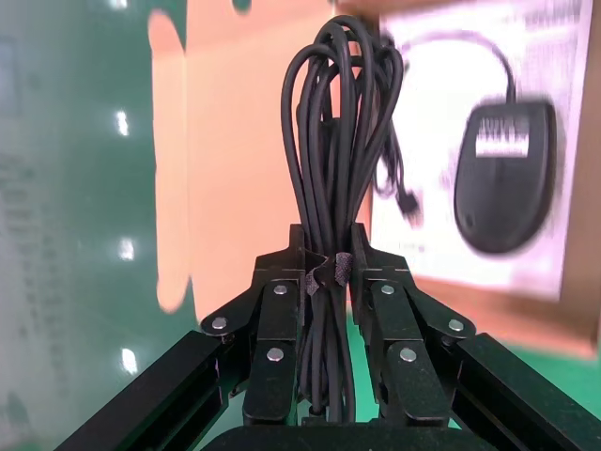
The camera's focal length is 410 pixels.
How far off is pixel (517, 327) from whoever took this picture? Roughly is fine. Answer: Approximately 28 cm.
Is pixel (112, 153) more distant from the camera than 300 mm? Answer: Yes
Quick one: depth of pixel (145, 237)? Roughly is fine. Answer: Looks like 54 cm.
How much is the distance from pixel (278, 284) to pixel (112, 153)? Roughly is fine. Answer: My estimate is 53 cm.
